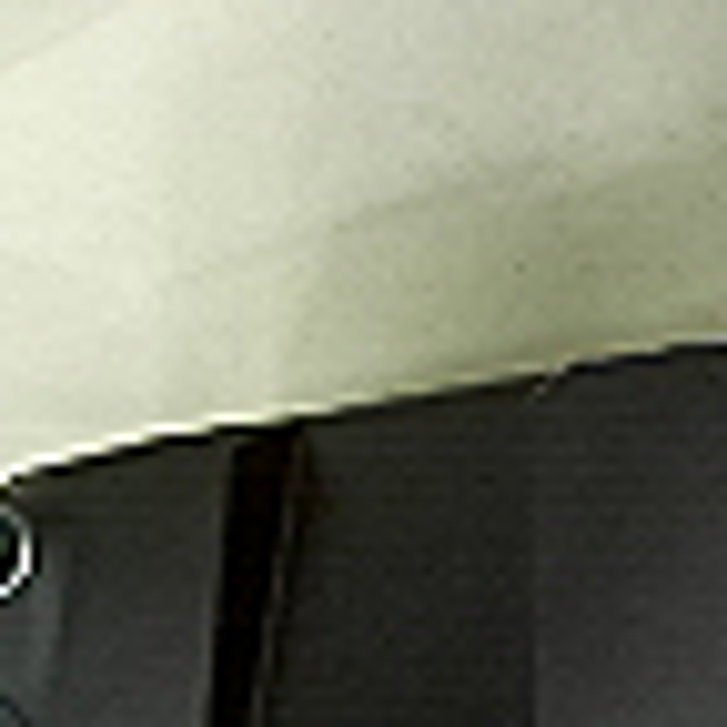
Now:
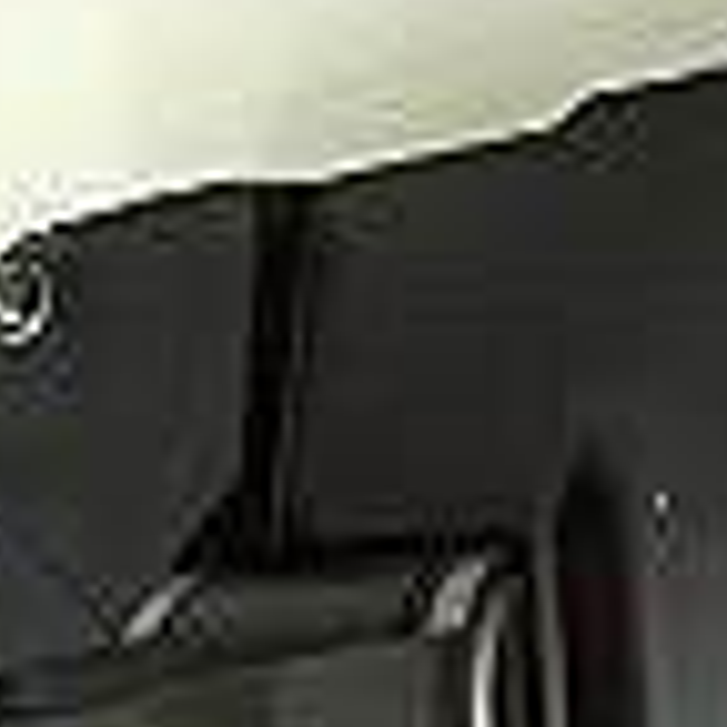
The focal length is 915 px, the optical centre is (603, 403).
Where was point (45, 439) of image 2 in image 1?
[22, 701]
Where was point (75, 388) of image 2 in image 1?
[52, 648]
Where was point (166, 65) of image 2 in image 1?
[206, 237]
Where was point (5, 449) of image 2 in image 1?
out of view
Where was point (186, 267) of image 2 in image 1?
[163, 523]
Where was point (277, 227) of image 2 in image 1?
[257, 478]
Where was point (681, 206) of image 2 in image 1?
[668, 511]
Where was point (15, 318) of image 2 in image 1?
out of view
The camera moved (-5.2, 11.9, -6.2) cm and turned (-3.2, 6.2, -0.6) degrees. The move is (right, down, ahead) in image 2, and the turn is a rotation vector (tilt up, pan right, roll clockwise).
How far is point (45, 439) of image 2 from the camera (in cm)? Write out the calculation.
Same point in image 1: (22, 701)
Lens distortion: small
Corrected for the turn = (22, 701) rotated by (3.2, -6.2, 0.6) degrees = (-119, 660)
Disparity in y = 660 - 439 = 221 px
Pixels from centre = 660 - 403 = 257 px
Depth = (focal length * move down - pixels from centre * move ahead) / disparity = (915 * 11.9 - 257 * (-6.2)) / 221 = (10888.5 - (-1593.4)) / 221 = 12481.9 / 221 = 56.5 cm
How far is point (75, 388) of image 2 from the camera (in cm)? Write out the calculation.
Same point in image 1: (52, 648)
Lens distortion: small
Corrected for the turn = (52, 648) rotated by (3.2, -6.2, 0.6) degrees = (-86, 604)
Disparity in y = 604 - 388 = 216 px
Pixels from centre = 604 - 403 = 201 px
Depth = (focal length * move down - pixels from centre * move ahead) / disparity = (915 * 11.9 - 201 * (-6.2)) / 216 = (10888.5 - (-1246.2)) / 216 = 12134.7 / 216 = 56.2 cm
